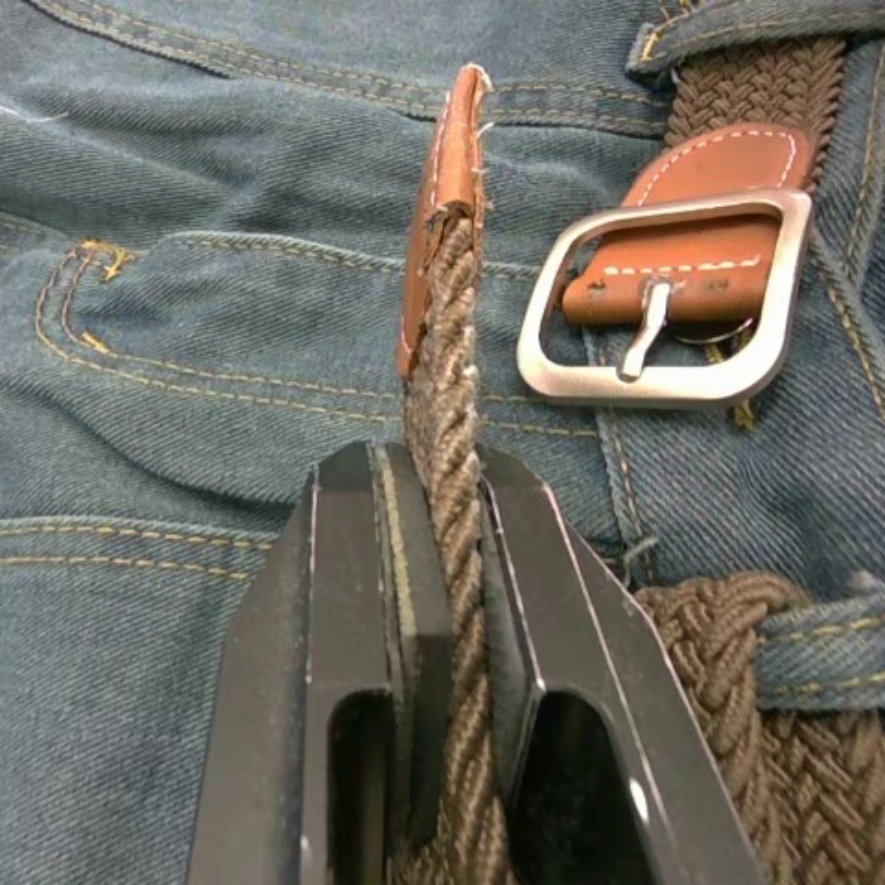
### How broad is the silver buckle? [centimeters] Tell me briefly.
Approximately 3.6 centimeters.

